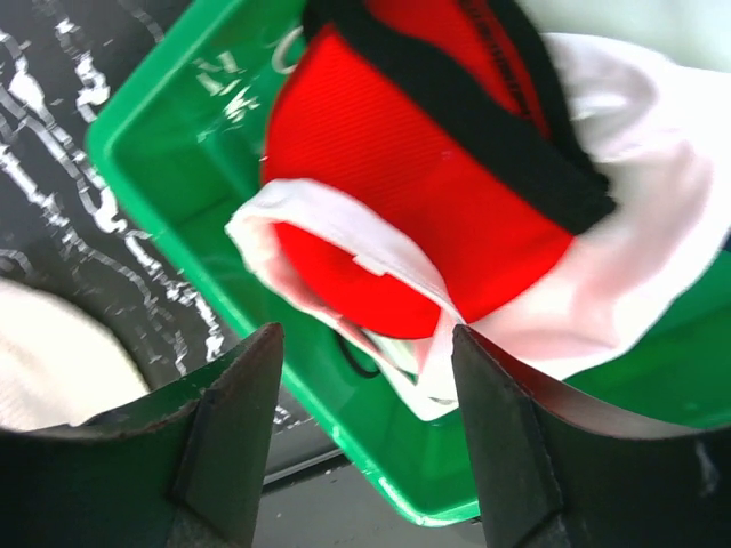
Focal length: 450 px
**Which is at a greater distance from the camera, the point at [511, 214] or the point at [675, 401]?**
The point at [675, 401]

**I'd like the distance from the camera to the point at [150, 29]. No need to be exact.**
Approximately 22 cm

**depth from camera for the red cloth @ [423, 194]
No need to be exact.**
Approximately 16 cm

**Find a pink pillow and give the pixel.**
I can't find the pink pillow in this picture.

